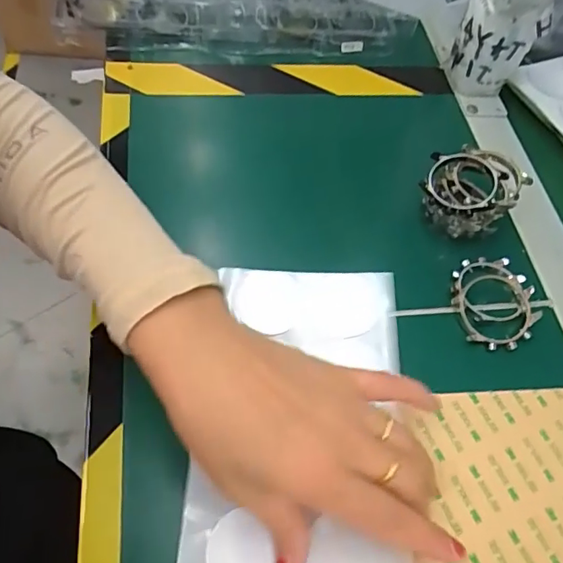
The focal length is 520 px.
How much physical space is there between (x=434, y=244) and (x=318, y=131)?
17.6cm

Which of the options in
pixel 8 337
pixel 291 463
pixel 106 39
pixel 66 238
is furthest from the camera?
pixel 8 337

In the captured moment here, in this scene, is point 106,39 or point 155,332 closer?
point 155,332

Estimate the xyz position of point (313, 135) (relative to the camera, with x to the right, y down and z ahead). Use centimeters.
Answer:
(3.1, -14.0, 50.1)

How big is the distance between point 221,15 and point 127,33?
8.3cm

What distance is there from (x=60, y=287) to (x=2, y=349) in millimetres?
167

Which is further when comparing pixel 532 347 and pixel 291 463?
pixel 532 347

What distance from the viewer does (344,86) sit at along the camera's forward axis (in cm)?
46.4

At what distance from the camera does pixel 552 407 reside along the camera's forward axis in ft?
1.037

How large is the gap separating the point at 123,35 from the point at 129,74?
4.3 centimetres

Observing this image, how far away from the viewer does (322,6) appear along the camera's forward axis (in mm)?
489

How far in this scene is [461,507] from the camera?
0.278m

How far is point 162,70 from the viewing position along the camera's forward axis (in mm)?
447

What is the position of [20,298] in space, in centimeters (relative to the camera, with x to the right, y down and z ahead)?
(-55.9, 3.7, 111.7)

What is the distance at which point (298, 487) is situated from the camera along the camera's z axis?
213 millimetres

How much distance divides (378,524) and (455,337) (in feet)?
0.499

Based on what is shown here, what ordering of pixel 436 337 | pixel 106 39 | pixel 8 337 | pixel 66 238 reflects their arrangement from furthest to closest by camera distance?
pixel 8 337
pixel 106 39
pixel 436 337
pixel 66 238

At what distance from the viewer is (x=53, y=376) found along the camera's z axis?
1064 mm

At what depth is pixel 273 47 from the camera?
1.541ft

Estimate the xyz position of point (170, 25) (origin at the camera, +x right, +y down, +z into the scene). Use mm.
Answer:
(-96, -221, 451)

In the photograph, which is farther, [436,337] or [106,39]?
[106,39]

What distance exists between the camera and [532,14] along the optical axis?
409 mm

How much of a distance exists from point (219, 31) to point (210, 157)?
4.76 inches
